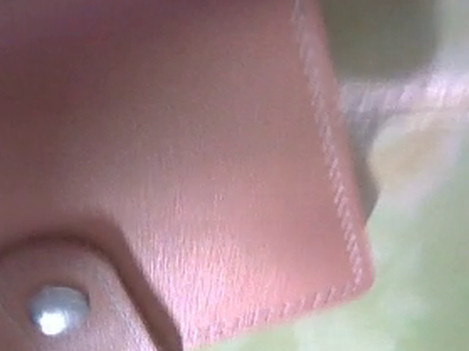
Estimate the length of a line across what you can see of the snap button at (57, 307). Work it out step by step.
True span ≈ 1.0 cm
Edge pixels: (32, 320), (85, 294)
Span in the image = √((85 - 32)² + (320 - 294)²) = 59 px
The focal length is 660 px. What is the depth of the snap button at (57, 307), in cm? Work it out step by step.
Depth = focal length · true span / span in the image = 660 · 1.0 / 59 = 11.2 cm
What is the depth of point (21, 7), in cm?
9.2
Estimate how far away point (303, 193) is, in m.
0.110
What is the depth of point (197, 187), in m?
0.106
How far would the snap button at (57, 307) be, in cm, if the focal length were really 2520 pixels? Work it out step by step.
Depth = focal length · true span / span in the image = 2520 · 1.0 / 59 = 42.7 cm
